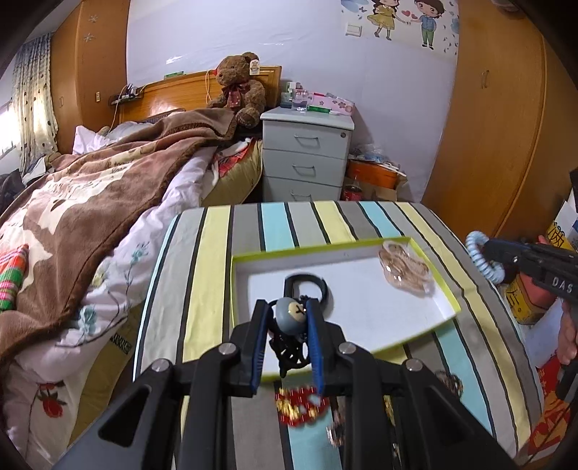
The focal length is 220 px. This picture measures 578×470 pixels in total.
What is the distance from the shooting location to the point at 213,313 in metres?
0.25

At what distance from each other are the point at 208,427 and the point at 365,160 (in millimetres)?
1351

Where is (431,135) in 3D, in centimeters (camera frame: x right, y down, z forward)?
(93.3, -72.7, 106.0)

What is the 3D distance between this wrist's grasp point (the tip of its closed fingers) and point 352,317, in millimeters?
154

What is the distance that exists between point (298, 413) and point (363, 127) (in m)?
1.43

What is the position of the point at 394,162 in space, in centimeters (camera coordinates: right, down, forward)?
(71.4, -56.3, 125.7)

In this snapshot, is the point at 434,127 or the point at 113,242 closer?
the point at 113,242

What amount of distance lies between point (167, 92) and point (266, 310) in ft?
5.95

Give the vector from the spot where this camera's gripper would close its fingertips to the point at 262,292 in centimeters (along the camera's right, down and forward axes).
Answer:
(-3.0, 2.0, 14.5)

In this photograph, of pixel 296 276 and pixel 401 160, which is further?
pixel 401 160

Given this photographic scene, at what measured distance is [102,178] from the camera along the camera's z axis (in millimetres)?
658

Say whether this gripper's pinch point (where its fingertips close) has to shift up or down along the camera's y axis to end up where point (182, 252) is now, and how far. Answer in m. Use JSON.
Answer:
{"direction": "up", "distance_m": 0.029}

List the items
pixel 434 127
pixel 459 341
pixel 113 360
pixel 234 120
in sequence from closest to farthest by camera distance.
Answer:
1. pixel 459 341
2. pixel 113 360
3. pixel 234 120
4. pixel 434 127

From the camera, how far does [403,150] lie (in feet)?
3.90

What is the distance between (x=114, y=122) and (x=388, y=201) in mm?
2225

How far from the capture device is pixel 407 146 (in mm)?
1166

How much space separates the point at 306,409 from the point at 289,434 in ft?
0.11

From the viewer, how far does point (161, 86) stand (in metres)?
1.14

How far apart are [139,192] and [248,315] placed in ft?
1.90

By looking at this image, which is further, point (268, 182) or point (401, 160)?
point (401, 160)

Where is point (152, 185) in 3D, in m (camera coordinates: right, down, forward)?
(-0.419, -0.198, 0.588)

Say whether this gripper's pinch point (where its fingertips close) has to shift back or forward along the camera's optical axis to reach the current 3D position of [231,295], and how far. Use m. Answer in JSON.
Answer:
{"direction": "forward", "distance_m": 0.101}

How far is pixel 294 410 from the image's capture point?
0.526ft

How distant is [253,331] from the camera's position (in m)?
0.09

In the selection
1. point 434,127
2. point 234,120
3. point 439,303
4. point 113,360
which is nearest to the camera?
point 439,303

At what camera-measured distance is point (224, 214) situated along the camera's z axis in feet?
1.31

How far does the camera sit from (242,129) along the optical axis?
961 millimetres
